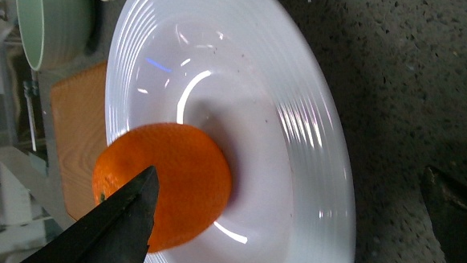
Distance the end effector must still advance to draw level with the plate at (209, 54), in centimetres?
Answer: 10 centimetres
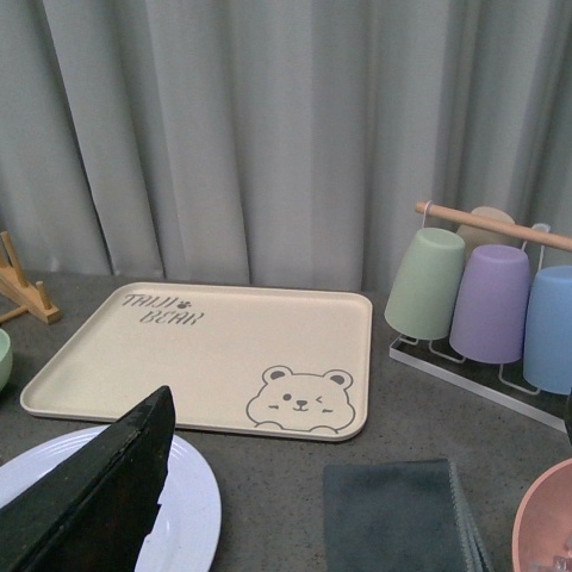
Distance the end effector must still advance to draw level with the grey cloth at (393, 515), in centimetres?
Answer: 17 centimetres
